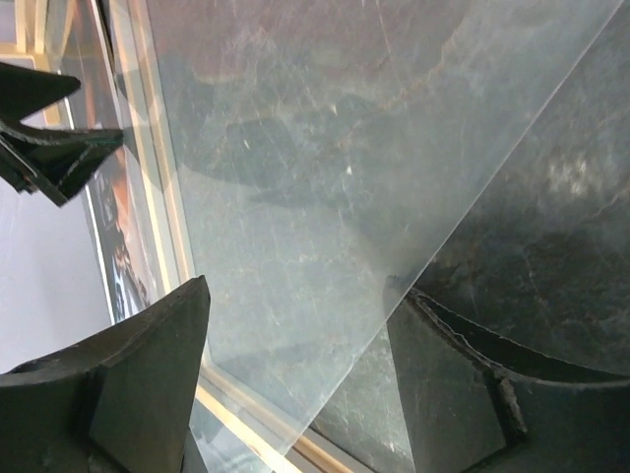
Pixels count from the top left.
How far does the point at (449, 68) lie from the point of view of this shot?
121 millimetres.
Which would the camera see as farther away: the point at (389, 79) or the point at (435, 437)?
The point at (389, 79).
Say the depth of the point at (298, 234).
198 millimetres.
